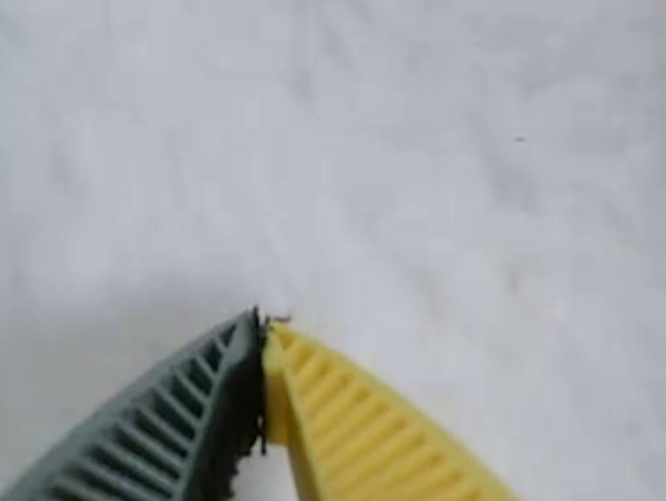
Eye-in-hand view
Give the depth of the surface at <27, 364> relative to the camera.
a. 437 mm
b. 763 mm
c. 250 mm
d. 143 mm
d.
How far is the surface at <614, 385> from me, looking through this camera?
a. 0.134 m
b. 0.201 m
a.
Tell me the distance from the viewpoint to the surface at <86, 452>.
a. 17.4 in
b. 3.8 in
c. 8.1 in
b.
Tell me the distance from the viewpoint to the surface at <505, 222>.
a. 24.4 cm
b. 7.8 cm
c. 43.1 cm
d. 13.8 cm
d.
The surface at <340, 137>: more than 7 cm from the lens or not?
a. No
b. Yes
b.
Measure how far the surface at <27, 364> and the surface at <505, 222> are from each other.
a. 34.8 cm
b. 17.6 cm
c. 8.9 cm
c.
